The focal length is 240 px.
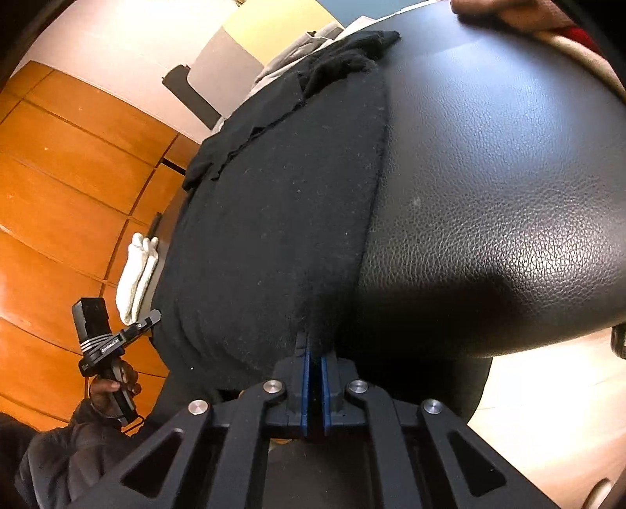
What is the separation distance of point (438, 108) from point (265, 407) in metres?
0.16

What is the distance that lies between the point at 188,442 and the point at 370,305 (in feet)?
0.26

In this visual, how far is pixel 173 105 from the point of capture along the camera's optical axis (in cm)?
107.5

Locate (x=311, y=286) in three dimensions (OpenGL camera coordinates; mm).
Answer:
(0, -6, -102)

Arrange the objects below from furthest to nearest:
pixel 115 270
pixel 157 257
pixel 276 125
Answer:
pixel 115 270 > pixel 157 257 > pixel 276 125

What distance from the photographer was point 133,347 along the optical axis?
886 millimetres

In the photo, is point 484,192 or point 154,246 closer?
point 484,192

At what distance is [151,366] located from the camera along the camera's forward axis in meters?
0.93

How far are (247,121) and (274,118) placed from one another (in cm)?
6.5

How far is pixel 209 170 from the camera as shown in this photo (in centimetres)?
34.1

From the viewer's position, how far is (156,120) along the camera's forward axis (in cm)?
114.2

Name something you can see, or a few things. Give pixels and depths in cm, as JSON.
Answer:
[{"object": "table", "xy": [488, 176], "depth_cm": 7.2}]

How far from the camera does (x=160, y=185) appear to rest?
3.757ft

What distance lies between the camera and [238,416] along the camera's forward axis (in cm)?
5.8

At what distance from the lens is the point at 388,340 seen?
3.85 inches

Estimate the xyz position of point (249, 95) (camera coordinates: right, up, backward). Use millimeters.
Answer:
(-254, 707, -750)

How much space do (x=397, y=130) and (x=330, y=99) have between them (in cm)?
10.4

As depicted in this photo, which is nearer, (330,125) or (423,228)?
(423,228)
